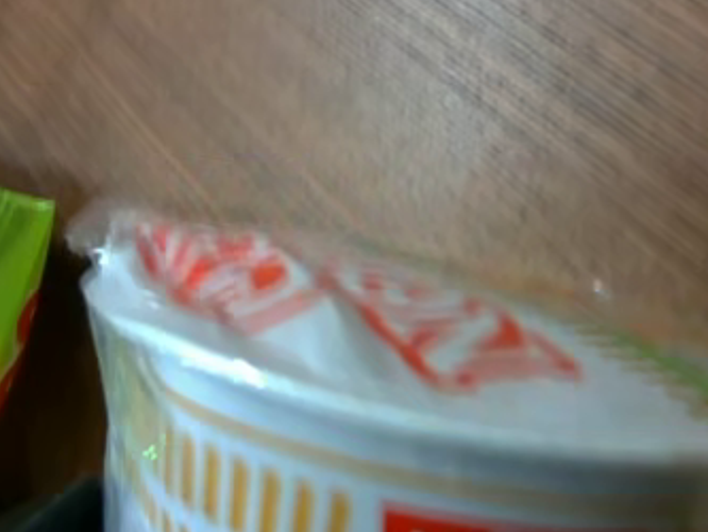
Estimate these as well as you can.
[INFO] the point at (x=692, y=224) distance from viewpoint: 12.5 centimetres
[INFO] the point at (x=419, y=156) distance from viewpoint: 15.8 centimetres
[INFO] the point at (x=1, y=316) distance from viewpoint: 17.1 centimetres
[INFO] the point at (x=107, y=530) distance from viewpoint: 9.1 centimetres
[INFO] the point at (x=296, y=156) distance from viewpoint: 17.6 centimetres
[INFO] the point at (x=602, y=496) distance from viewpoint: 6.7 centimetres
